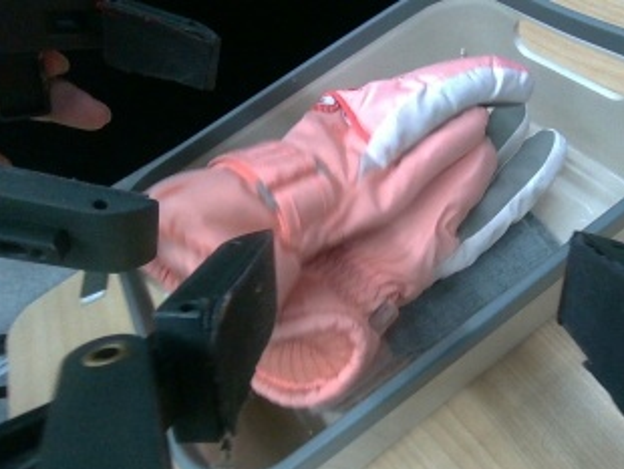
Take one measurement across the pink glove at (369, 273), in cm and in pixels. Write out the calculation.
Physical span ≈ 15.0 cm
Endpoints: (271, 400), (487, 121)
Apparent span = √((487 − 271)² + (400 − 121)²) = 353 px
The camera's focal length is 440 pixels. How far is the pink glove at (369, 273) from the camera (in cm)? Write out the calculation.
Distance from the camera = focal length × physical span / apparent span = 440 × 15.0 / 353 = 18.7 cm
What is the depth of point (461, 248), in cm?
20.8
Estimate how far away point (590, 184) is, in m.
0.267
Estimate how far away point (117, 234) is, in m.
0.102
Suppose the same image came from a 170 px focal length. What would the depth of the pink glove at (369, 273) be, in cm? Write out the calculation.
Distance from the camera = focal length × physical span / apparent span = 170 × 15.0 / 353 = 7.2 cm
